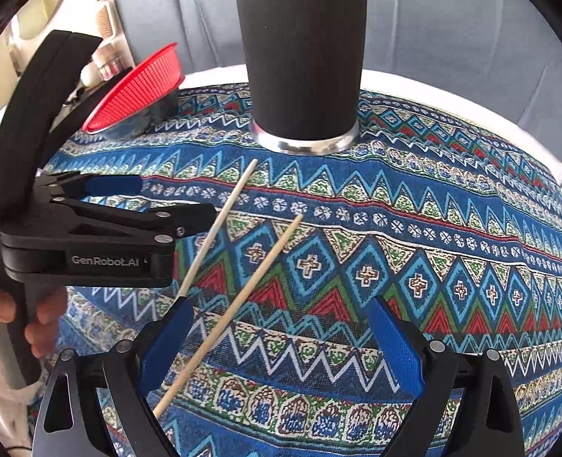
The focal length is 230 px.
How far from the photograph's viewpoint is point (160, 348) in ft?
0.231

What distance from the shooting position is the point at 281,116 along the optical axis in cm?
17.8

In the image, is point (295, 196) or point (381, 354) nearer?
point (381, 354)

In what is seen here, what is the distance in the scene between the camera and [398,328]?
0.260 feet

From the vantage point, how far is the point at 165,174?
7.64 inches

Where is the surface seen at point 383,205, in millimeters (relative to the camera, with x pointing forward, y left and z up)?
(157, -76, 17)

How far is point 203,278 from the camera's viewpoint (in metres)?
0.136

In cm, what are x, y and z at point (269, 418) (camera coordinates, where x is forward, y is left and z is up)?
(8.8, 0.5, -9.8)

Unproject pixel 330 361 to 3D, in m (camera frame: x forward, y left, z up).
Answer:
(0.105, -0.026, -0.070)

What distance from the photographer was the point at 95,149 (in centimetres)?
26.1

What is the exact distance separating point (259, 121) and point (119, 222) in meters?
0.163

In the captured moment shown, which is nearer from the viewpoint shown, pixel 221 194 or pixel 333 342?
pixel 333 342

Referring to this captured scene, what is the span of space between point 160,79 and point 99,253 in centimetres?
25.2

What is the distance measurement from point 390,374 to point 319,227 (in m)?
0.103

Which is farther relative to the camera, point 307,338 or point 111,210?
point 307,338

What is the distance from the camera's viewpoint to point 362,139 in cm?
20.7

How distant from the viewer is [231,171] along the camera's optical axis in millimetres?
189

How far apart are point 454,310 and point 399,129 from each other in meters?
0.201

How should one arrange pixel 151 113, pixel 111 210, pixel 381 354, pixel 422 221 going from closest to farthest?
pixel 111 210 → pixel 381 354 → pixel 422 221 → pixel 151 113

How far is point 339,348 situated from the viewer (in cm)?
10.8

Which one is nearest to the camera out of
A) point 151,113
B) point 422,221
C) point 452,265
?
point 452,265

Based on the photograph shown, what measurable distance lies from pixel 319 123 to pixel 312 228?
0.093 metres

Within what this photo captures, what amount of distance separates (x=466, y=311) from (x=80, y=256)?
0.684 ft
